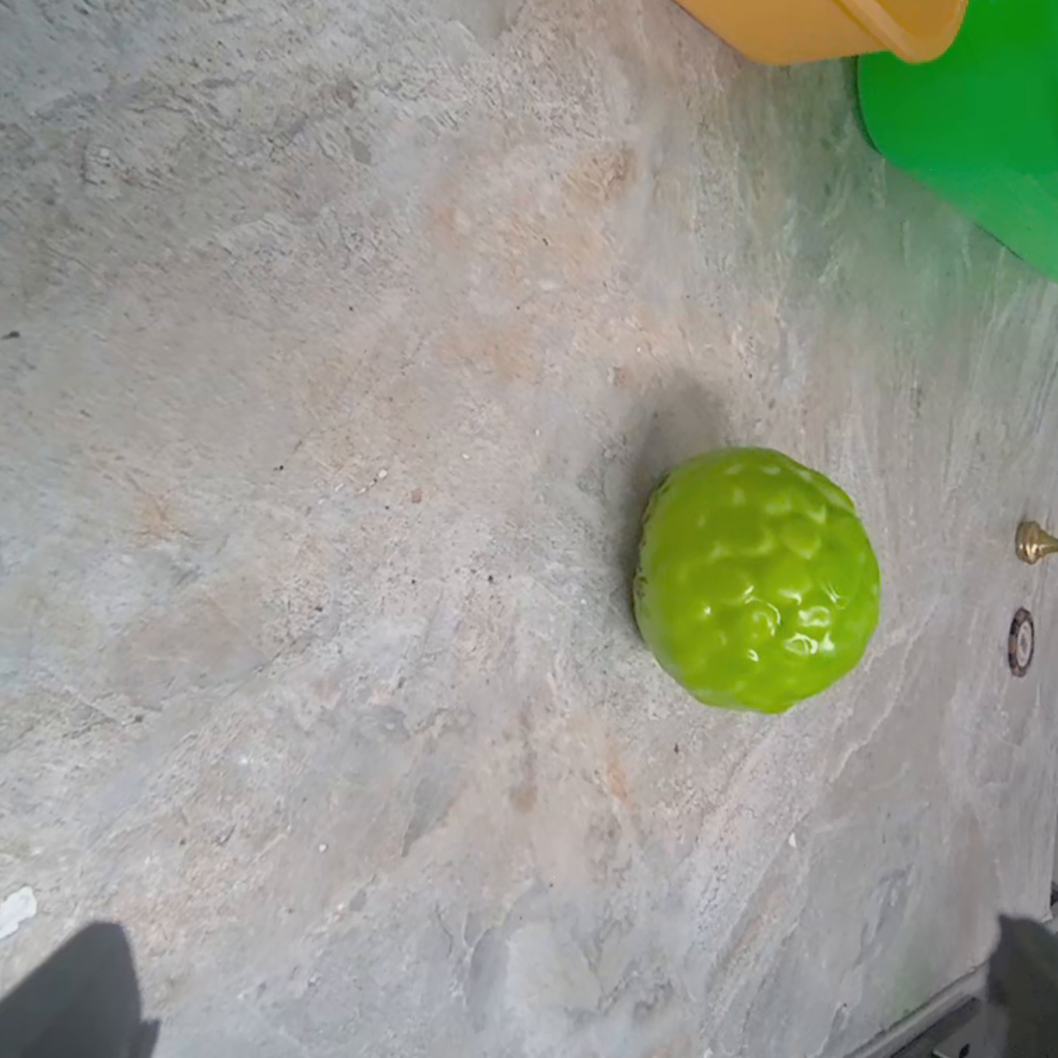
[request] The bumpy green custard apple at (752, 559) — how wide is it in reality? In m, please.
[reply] Around 0.069m.
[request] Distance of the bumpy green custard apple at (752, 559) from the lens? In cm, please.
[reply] Around 25.9cm.
